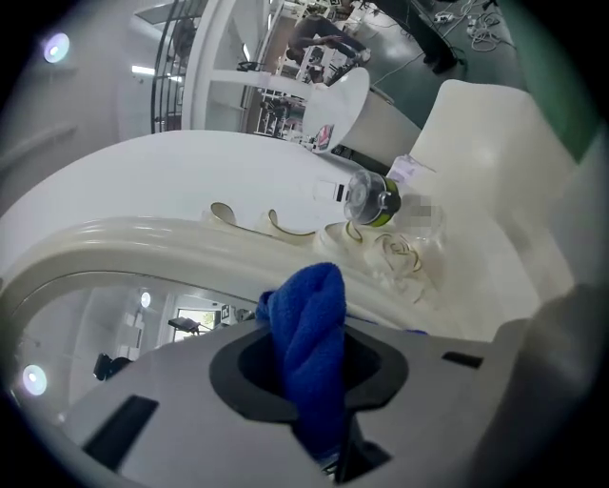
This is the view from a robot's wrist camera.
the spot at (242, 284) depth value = 103 mm
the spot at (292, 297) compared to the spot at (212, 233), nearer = the spot at (292, 297)
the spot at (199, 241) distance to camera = 101 mm
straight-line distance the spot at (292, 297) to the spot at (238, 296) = 58 mm
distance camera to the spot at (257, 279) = 100 mm
